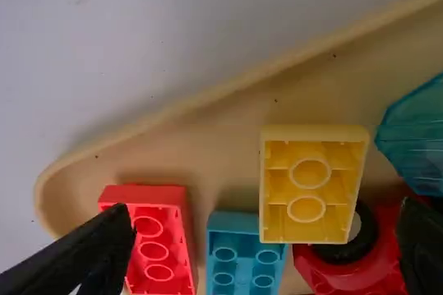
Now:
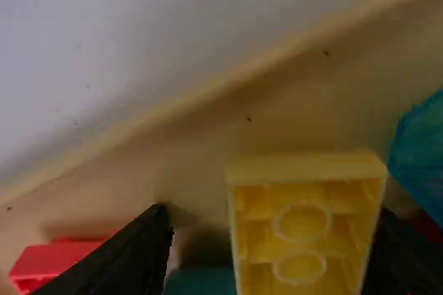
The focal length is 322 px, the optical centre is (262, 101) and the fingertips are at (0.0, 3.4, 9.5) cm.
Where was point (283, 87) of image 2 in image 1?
[302, 79]
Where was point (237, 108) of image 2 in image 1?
[267, 92]
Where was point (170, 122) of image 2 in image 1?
[219, 98]
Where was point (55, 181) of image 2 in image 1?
[133, 138]
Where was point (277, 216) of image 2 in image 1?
[293, 167]
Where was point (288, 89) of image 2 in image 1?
[305, 81]
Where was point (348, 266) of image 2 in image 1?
[341, 211]
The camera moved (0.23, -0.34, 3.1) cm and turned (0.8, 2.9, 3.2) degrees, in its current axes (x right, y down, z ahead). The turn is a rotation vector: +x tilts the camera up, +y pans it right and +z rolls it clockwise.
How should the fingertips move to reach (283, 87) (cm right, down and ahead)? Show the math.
Same point in image 1: (302, 79)
Lens distortion: small
Without the rotation = (302, 79) rotated by (-0.8, -2.9, -3.2) degrees = (284, 82)
Shift in y = 82 - 87 = -5 px, too small to triangulate
Estimated depth ≈ 8.0 cm
Right of the camera = (x - centre x) * depth / focal length = (283 - 262) * 8.0 / 322 = 0.5 cm
Down from the camera = (y - centre y) * depth / focal length = (87 - 101) * 8.0 / 322 = -0.3 cm
Offset = (right, down, depth) - fingertips = (0.5, -0.3, 8.0) - (0.0, 3.4, 9.5) = (0.5, -3.7, -1.5) cm
Between the fingers? no
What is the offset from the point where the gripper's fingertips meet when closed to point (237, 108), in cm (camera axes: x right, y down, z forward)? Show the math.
Same point in image 1: (267, 92)
Lens distortion: small
Without the rotation = (267, 92) rotated by (-0.8, -2.9, -3.2) degrees = (250, 97)
Shift in x = 250 - 237 = 13 px
Pixels from centre = 250 - 262 = -12 px
Depth = (focal length * move right - pixels from centre * move ahead) / shift = (322 * 0.23 - (-12) * 3.1) / 13 = (74.06 - (-37.2)) / 13 = 111.26 / 13 = 8.6 cm
Right of the camera = (x - centre x) * depth / focal length = (237 - 262) * 8.6 / 322 = -0.7 cm
Down from the camera = (y - centre y) * depth / focal length = (108 - 101) * 8.6 / 322 = 0.2 cm
Offset = (right, down, depth) - fingertips = (-0.7, 0.2, 8.6) - (0.0, 3.4, 9.5) = (-0.7, -3.2, -0.9) cm
Between the fingers? no
